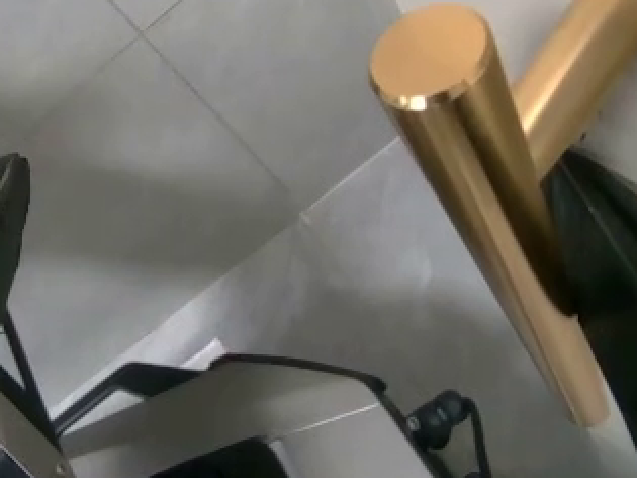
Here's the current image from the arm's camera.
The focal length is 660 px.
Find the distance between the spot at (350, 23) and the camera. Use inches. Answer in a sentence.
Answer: The spot at (350, 23) sits 28.9 inches from the camera.
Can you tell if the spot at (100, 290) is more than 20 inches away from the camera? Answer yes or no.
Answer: yes
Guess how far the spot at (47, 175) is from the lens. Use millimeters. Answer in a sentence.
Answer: The distance from the camera to the spot at (47, 175) is 691 millimeters.
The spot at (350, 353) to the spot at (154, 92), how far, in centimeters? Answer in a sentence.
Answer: Between the spot at (350, 353) and the spot at (154, 92), the distance is 40.3 centimeters.
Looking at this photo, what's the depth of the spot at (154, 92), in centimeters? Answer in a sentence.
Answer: The camera is separated from the spot at (154, 92) by 68.0 centimeters.
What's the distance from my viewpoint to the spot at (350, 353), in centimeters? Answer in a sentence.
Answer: The camera is separated from the spot at (350, 353) by 85.3 centimeters.
